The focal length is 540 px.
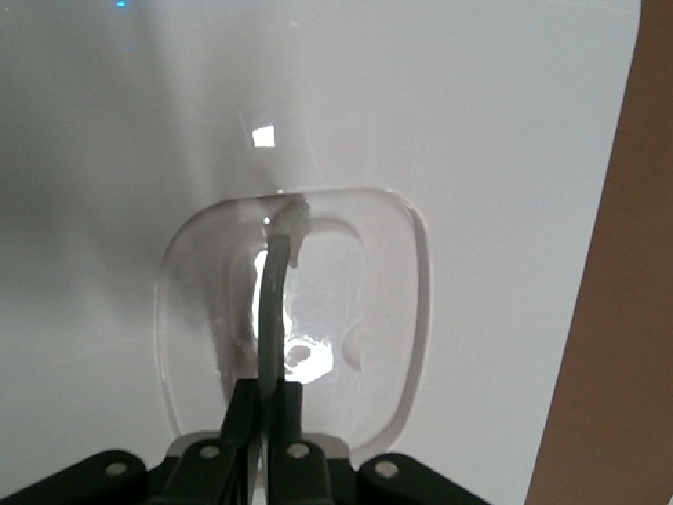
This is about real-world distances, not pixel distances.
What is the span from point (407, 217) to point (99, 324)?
11.1 cm

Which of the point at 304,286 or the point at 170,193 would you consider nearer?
the point at 170,193

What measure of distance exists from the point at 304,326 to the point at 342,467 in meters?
0.074

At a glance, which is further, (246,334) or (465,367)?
(465,367)

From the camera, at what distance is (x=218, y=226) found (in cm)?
17.2

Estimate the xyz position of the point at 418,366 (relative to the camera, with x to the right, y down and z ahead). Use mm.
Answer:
(32, 45, 215)

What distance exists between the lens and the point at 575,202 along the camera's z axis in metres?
0.202

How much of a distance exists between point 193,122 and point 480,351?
0.142m

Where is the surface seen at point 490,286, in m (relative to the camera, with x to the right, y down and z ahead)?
(0.059, 0.013, 0.209)

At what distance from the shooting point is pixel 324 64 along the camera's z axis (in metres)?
0.161

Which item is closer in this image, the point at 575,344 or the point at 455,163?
the point at 455,163

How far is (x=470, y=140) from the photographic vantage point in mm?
184

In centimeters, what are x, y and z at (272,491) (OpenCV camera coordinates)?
(-1.3, 4.6, 10.4)

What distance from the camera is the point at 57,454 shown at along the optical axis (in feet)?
0.628

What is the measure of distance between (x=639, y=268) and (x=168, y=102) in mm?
441

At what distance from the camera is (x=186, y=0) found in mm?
143

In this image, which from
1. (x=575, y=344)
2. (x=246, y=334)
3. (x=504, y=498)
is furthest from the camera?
(x=575, y=344)

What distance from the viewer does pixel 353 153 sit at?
176 millimetres

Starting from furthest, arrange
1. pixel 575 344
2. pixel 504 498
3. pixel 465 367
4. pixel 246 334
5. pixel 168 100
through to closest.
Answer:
1. pixel 575 344
2. pixel 504 498
3. pixel 465 367
4. pixel 246 334
5. pixel 168 100

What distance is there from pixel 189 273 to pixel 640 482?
25.10 inches

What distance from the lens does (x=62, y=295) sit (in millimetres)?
168

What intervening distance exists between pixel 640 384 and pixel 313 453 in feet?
1.716

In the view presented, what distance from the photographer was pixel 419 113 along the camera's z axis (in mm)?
176
